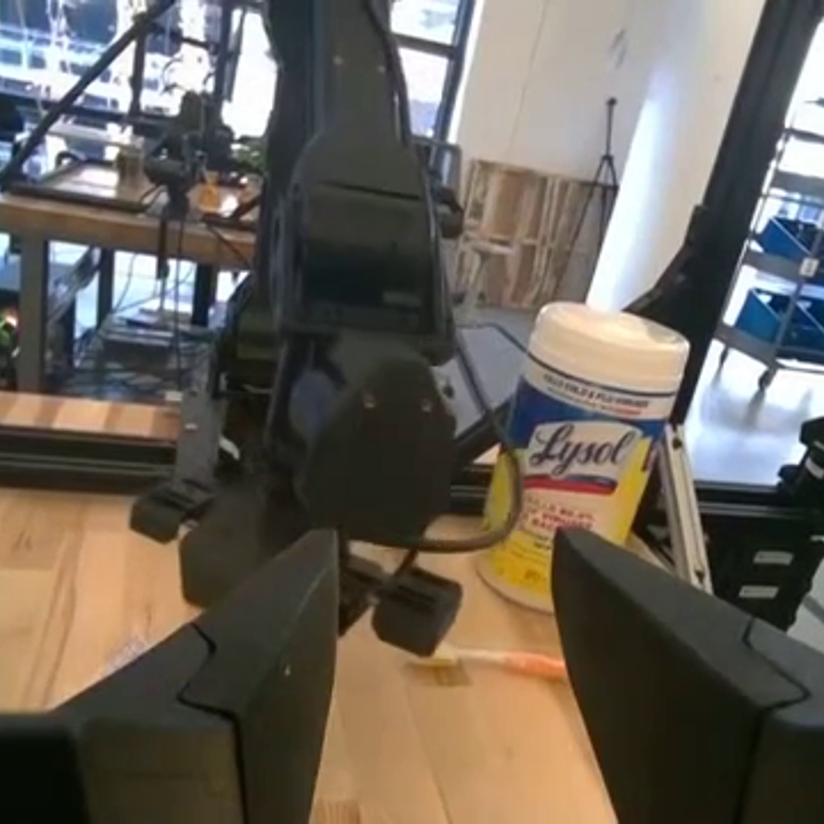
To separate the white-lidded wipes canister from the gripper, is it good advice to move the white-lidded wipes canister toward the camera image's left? No
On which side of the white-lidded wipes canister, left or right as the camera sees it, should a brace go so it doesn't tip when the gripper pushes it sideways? Right
